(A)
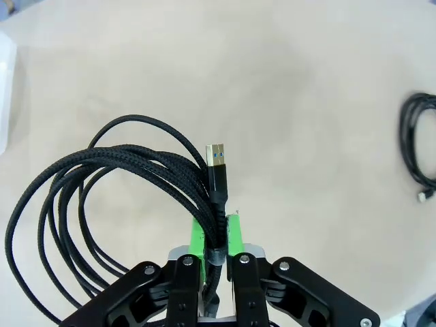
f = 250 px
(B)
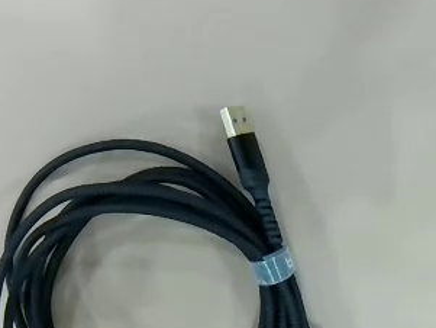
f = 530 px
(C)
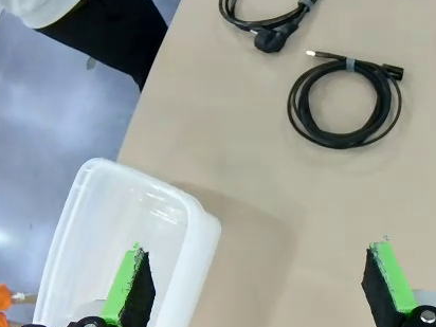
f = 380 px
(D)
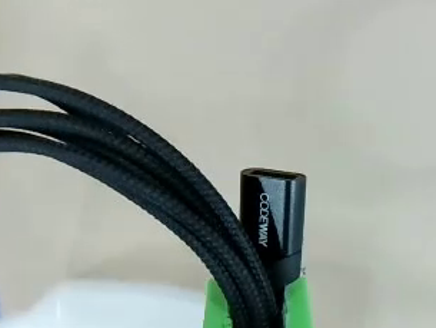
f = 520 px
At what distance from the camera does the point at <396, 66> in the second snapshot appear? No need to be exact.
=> 219 millimetres.
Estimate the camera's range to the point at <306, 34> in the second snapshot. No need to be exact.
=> 219 millimetres.
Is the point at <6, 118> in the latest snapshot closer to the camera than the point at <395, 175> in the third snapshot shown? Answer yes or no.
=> Yes.
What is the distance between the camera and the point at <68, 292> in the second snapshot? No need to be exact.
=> 229 millimetres.
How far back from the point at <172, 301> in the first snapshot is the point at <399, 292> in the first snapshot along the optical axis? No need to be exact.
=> 230 millimetres.
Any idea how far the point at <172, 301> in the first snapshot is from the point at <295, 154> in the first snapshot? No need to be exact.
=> 237 millimetres.
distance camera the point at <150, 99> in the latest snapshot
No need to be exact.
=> 371 millimetres.
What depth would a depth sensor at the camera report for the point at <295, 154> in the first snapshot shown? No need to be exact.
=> 280 millimetres.
